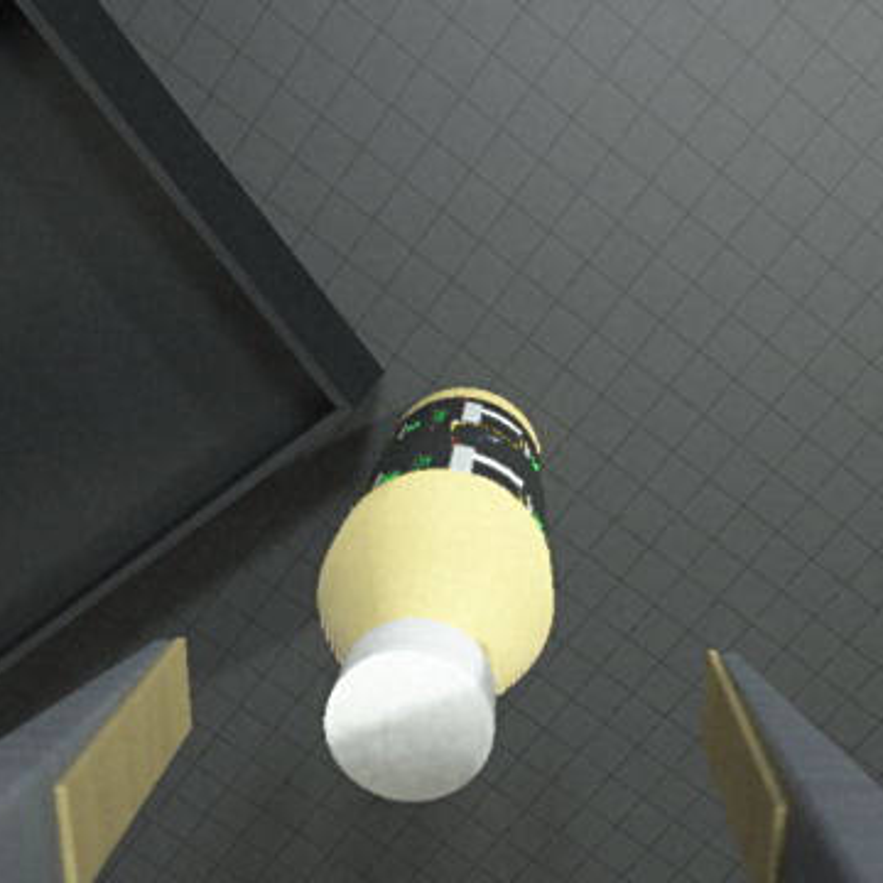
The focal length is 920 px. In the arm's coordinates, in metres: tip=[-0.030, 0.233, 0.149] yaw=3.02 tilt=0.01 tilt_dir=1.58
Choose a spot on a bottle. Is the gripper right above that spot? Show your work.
Bottle: at (435, 594)
Spot straight below the gripper: (464, 553)
Offset right in the picture: about -0.006 m
Offset up in the picture: about -0.004 m
Picture right, in the arm's axes = (cos(yaw), sin(yaw)) = (cos(3.02), sin(3.02)) = (-0.993, 0.121)
Picture up, in the arm's axes = (-sin(yaw), cos(yaw)) = (-0.121, -0.993)
Move = offset right * picture right + offset up * picture up = -0.006 * (-0.993, 0.121) + (-0.004) * (-0.121, -0.993) = (0.006, 0.003) m
New position = tip + move = (-0.030, 0.233) + (0.006, 0.003) = (-0.024, 0.236) m
Distance to move = sqrt(0.006^2 + 0.003^2) = 0.007 m
Lined up (within 0.02 m)? 0.007 < 0.02, so yes
